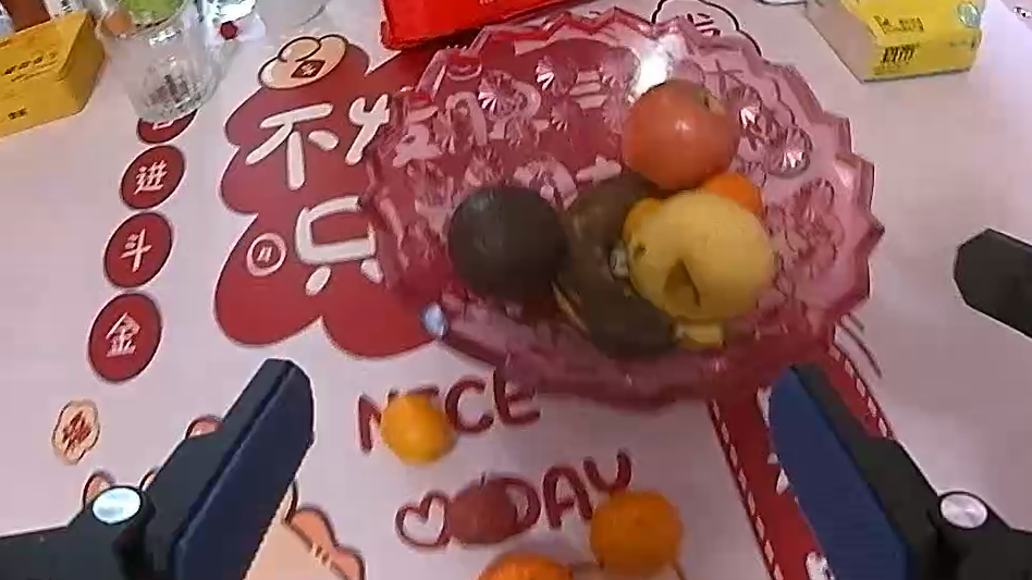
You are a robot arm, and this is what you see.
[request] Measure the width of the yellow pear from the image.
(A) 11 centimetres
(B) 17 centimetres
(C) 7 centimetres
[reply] C
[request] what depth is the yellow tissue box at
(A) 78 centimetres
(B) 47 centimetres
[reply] B
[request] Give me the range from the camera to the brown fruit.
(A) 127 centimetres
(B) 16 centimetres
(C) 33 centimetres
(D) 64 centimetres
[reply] C
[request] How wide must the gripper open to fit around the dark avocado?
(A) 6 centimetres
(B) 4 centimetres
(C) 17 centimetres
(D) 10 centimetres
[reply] A
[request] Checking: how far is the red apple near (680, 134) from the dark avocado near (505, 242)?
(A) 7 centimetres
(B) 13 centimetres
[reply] B
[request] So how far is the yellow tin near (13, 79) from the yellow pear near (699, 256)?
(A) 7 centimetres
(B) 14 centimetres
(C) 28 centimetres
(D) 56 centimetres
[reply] D
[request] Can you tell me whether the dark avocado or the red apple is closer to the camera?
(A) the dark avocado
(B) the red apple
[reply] A
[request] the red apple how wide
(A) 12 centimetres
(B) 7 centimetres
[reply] B
